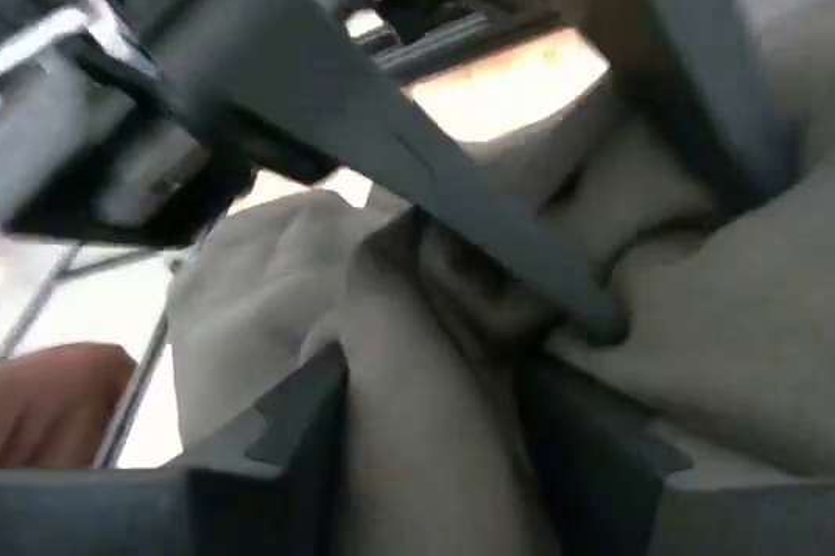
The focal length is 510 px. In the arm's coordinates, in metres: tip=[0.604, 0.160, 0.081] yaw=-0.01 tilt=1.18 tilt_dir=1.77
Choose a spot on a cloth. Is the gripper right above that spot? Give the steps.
Cloth: pixel (419, 369)
Spot straight below the gripper: (438, 365)
Offset right in the picture ~ 0.003 m
Offset up in the picture ~ -0.012 m
Picture right, in the arm's axes = (cos(yaw), sin(yaw)) = (cos(-0.01), sin(-0.01)) = (1.000, -0.010)
Picture up, in the arm's axes = (-sin(yaw), cos(yaw)) = (0.010, 1.000)
Move = offset right * picture right + offset up * picture up = 0.003 * (1.000, -0.010) + (-0.012) * (0.010, 1.000) = (0.003, -0.012) m
Target = tip + move = (0.604, 0.160) + (0.003, -0.012) = (0.607, 0.148) m
Distance to move = sqrt(0.003**2 + (-0.012)**2) = 0.012 m
Lined up (within 0.02 m)? 0.012 < 0.02, so yes
